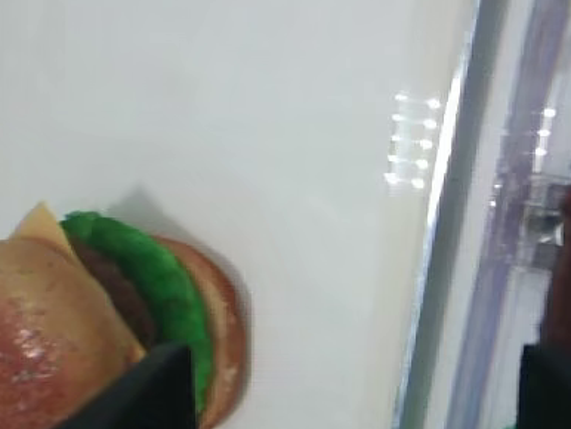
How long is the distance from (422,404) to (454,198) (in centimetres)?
9.1

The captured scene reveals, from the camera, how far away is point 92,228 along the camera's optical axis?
324 millimetres

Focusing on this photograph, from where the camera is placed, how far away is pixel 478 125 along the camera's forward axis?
0.279 m

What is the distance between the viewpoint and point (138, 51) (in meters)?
0.335

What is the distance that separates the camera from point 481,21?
0.267m

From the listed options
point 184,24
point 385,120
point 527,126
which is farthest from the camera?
point 184,24

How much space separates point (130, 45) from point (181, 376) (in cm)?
25.0

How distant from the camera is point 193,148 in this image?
330 millimetres

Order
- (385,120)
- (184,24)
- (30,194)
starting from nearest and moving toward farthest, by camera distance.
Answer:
(385,120)
(184,24)
(30,194)

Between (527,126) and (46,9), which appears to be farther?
(46,9)

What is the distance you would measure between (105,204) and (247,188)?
2.95 inches

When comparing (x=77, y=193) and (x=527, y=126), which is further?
(x=77, y=193)

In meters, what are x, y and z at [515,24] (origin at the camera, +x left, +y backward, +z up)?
(-0.087, -0.271, 0.072)

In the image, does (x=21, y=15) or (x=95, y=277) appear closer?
(x=95, y=277)

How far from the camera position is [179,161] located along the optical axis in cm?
33.4

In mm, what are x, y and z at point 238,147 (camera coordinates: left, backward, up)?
(20, -321, 29)

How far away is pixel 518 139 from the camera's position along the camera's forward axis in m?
0.275

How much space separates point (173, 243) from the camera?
0.328 metres

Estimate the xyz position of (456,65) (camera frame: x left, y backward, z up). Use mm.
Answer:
(-66, -279, 58)

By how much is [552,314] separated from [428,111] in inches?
4.75

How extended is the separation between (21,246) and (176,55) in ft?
0.343

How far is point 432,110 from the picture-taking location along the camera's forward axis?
0.939ft

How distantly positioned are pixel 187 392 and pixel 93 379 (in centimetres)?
17.3
